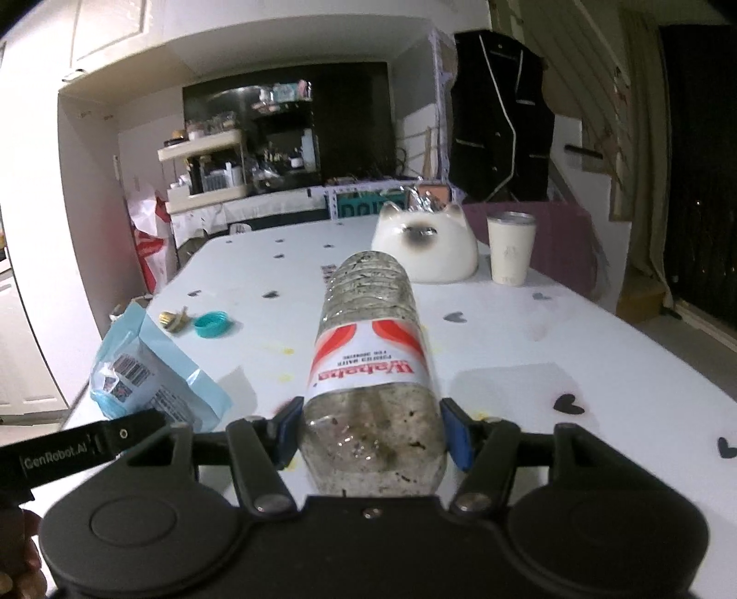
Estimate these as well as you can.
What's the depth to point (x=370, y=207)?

Around 118.4 centimetres.

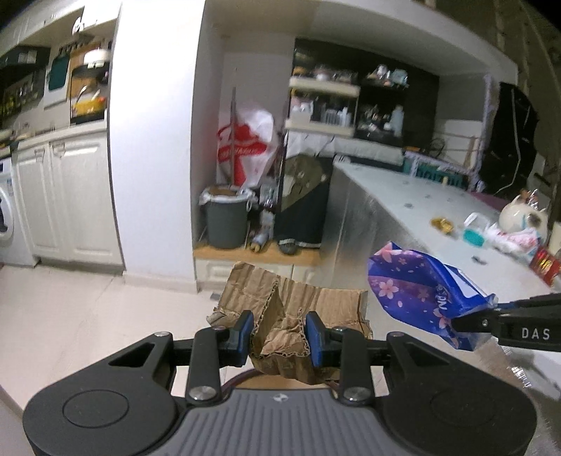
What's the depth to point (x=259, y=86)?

Around 130.6 centimetres.

